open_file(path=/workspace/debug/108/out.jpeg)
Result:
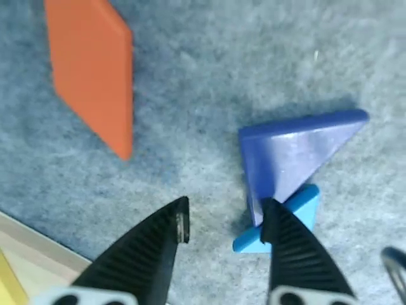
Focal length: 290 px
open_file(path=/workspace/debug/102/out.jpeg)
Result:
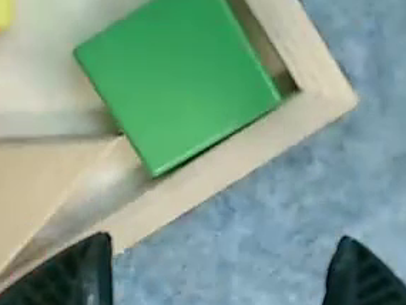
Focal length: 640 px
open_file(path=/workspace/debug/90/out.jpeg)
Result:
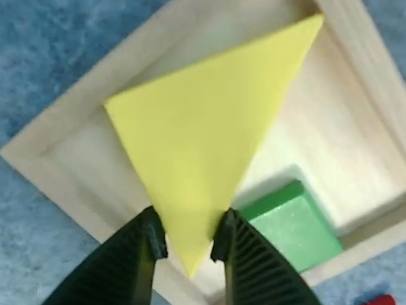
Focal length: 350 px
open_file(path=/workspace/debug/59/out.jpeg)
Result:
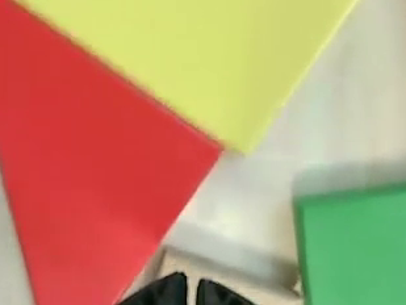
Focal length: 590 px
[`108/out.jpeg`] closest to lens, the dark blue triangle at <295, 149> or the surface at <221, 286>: the dark blue triangle at <295, 149>
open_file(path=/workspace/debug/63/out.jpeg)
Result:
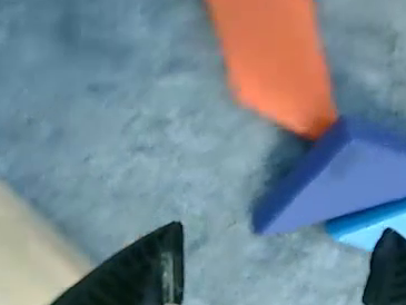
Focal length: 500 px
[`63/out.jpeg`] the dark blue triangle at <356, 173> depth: 0.136 m
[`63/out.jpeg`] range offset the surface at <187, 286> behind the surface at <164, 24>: 0.033 m
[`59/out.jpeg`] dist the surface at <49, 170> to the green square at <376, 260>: 0.077 m
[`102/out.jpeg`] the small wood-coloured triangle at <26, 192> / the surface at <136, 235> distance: 0.029 m
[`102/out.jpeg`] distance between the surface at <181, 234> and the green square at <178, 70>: 0.045 m
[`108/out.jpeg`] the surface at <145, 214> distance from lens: 0.137 m
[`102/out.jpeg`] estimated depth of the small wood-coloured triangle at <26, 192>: 0.157 m
